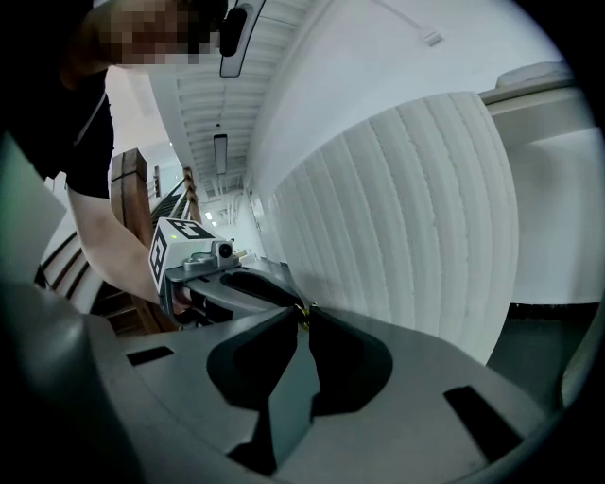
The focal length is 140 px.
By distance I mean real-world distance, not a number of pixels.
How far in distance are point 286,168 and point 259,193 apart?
129.1cm

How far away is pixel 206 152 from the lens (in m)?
2.187

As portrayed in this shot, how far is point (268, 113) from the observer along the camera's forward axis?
58.98 inches

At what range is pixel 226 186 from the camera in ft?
11.760

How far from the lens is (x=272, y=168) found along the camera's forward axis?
73.64 inches

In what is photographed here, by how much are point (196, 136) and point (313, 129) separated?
82.23 inches

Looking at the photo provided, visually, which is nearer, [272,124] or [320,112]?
[320,112]

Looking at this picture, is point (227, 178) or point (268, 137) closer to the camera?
point (268, 137)

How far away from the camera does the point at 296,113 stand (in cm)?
110.5

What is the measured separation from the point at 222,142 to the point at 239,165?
1240 mm

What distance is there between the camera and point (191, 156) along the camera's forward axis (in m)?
1.962

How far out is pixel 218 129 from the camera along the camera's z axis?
1799 mm

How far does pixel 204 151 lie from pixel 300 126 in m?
2.174

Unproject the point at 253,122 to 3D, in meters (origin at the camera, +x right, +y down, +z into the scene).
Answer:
(-0.821, -1.956, 1.934)

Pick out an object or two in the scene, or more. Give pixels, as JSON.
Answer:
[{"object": "knob", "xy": [304, 311]}]

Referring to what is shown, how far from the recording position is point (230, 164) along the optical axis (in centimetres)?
282.4

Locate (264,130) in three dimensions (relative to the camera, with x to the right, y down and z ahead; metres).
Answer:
(-0.561, -1.572, 1.750)
